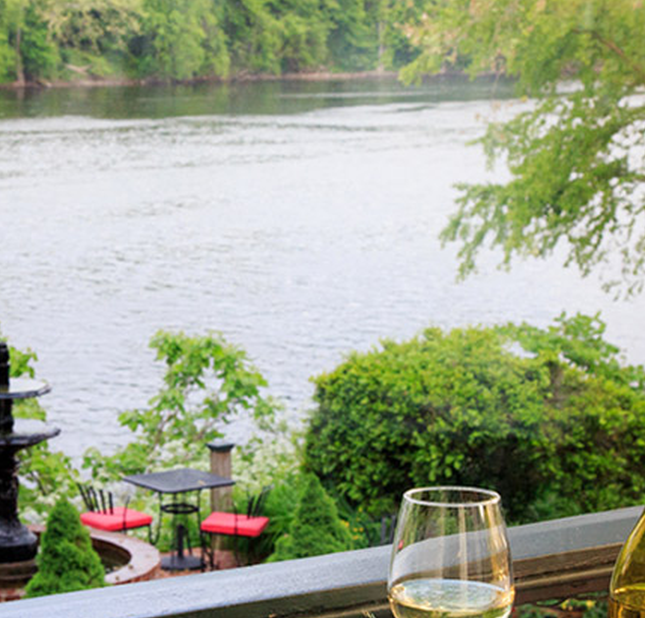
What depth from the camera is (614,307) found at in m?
8.53

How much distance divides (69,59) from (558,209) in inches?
128

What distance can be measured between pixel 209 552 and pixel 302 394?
1706mm

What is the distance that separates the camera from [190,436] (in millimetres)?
6964

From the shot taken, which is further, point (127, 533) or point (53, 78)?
point (53, 78)

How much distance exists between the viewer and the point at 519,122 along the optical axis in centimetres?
859

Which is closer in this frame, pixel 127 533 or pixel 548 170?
pixel 127 533

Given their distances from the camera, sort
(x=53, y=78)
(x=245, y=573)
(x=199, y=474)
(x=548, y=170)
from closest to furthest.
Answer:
(x=245, y=573) → (x=199, y=474) → (x=53, y=78) → (x=548, y=170)

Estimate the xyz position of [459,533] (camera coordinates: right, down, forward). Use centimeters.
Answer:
(8, 12, 73)

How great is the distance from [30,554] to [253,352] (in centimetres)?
302

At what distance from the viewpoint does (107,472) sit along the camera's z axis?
668cm

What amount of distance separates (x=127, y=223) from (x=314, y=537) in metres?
3.65

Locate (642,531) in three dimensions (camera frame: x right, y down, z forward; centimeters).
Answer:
(19, 13, 78)

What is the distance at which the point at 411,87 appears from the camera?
853 cm

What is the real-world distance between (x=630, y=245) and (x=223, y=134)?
2793 mm

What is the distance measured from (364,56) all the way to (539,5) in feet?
3.72

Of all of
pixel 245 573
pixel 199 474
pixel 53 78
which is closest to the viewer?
pixel 245 573

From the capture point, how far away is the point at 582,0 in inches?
331

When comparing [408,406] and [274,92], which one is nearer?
[408,406]

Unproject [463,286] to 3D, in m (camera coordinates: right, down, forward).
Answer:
(0.90, -0.14, 8.40)

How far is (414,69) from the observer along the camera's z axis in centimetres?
850

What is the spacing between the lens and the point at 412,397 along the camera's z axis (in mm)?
5802

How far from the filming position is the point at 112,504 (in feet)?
20.6
